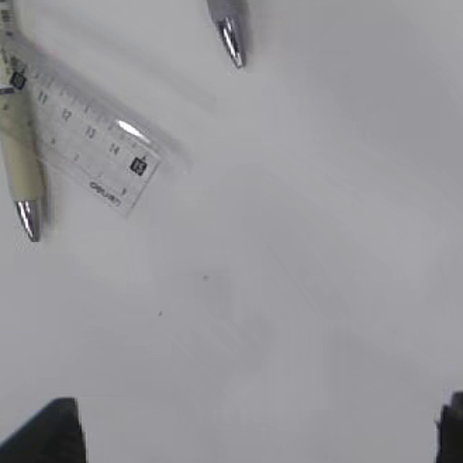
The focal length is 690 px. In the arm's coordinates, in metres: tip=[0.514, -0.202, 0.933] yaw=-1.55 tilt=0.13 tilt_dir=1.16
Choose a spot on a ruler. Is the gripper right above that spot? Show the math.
Ruler: pixel (23, 93)
Where the gripper would land: (296, 200)
Offset right in the image ≈ -0.094 m
Offset up in the image ≈ 0.037 m
Image right, in the arm's axes = (cos(yaw), sin(yaw)) = (cos(-1.55), sin(-1.55)) = (0.021, -1.000)
Image up, in the arm's axes = (-sin(yaw), cos(yaw)) = (1.000, 0.021)
Move = offset right × image right + offset up × image up = -0.094 × (0.021, -1.000) + 0.037 × (1.000, 0.021) = (0.035, 0.095) m
New position = tip + move = (0.514, -0.202) + (0.035, 0.095) = (0.549, -0.107) m
Distance to move = √(0.035² + 0.095²) = 0.101 m
Lined up (within 0.02 m)? 0.101 ≥ 0.02, so no
